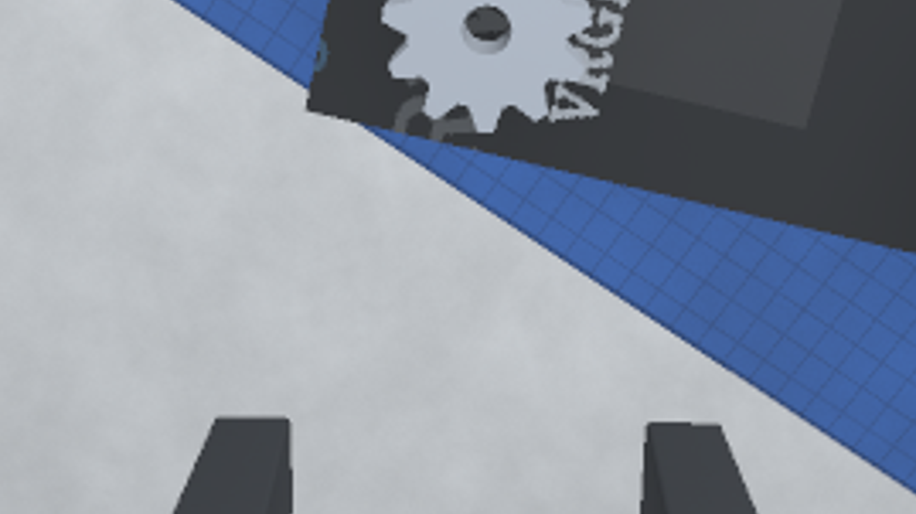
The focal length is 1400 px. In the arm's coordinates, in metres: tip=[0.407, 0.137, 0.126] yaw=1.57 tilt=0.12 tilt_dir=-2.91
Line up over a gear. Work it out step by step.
Gear: pixel (475, 59)
Going straight down, the gripper lands at: (496, 79)
Error right in the image ≈ -0.005 m
Error up in the image ≈ 0.005 m
Image right, in the arm's axes = (cos(yaw), sin(yaw)) = (cos(1.57), sin(1.57)) = (0.001, 1.000)
Image up, in the arm's axes = (-sin(yaw), cos(yaw)) = (-1.000, 0.001)
Move = error right · image right + error up · image up = -0.005 · (0.001, 1.000) + 0.005 · (-1.000, 0.001) = (-0.005, -0.005) m
New position = tip + move = (0.407, 0.137) + (-0.005, -0.005) = (0.402, 0.132) m
Length of the move = √((-0.005)² + (-0.005)²) = 0.007 m
Lined up already (within 0.02 m)? 0.007 < 0.02, so yes
